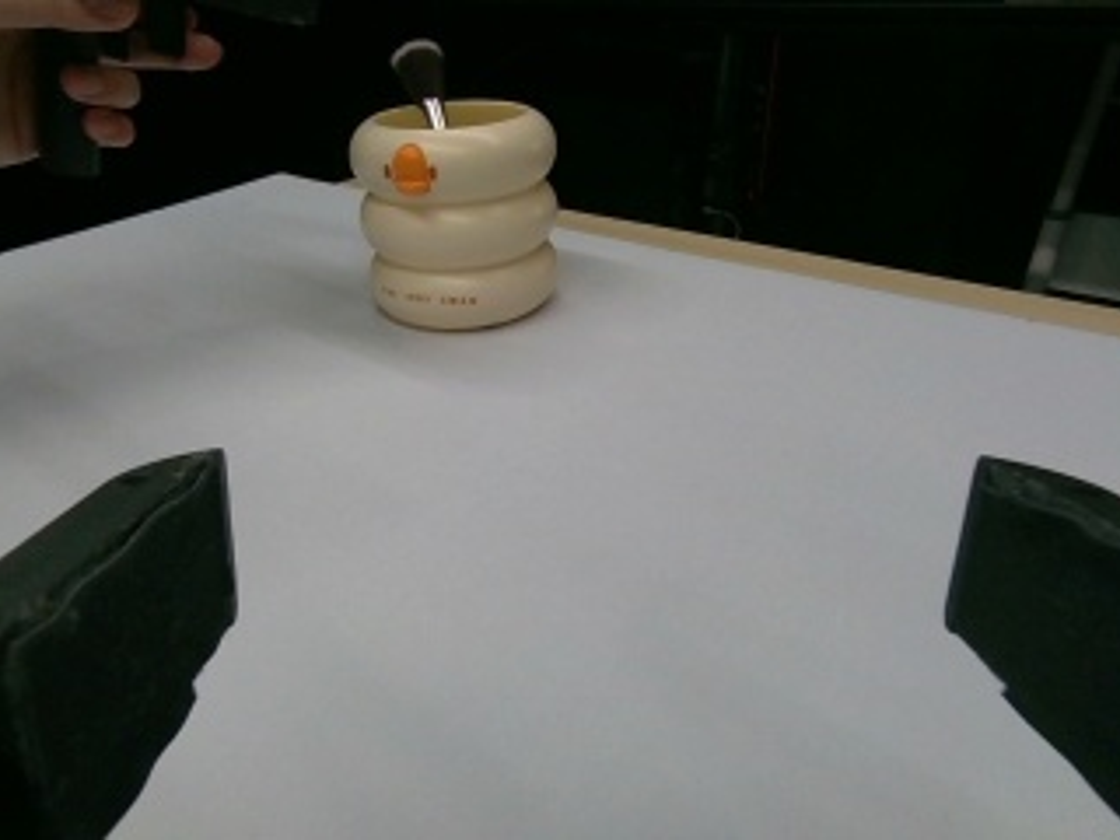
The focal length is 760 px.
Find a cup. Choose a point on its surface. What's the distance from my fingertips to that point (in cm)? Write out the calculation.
Where the fingertips would meet: pixel (573, 464), depth ~ 11.2 cm
Cup: pixel (460, 204), depth ~ 35.7 cm
Forward = object depth - fingertip depth = 35.7 - 11.2 = 24.5 cm
Right of the fingertips ~ -3.4 cm
Down from the fingertips ~ -10.7 cm
Distance = sqrt(forward**2 + right**2 + down**2) = sqrt(24.5**2 + (-3.4)**2 + (-10.7)**2) = 26.9 cm
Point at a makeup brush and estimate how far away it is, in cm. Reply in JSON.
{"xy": [418, 54], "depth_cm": 39.2}
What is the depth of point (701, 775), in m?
0.178
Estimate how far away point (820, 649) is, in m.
0.207
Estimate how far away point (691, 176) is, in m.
1.687
